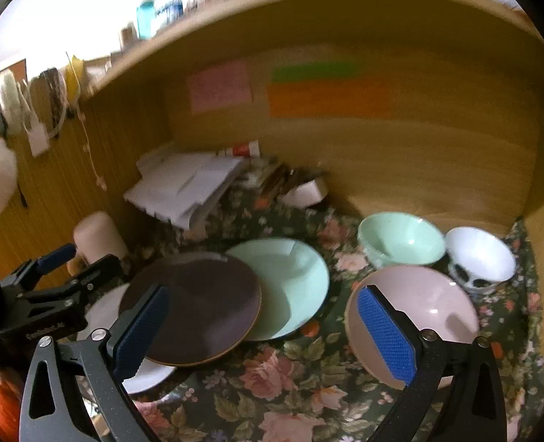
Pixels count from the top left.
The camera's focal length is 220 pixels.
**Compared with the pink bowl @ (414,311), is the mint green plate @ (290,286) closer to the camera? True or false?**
False

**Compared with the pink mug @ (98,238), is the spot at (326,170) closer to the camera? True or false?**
False

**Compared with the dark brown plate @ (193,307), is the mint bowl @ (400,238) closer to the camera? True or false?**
False

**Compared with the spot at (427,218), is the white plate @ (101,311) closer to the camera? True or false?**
True

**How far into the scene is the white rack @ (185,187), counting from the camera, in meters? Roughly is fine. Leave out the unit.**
0.33

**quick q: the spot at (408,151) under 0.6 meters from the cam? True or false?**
True

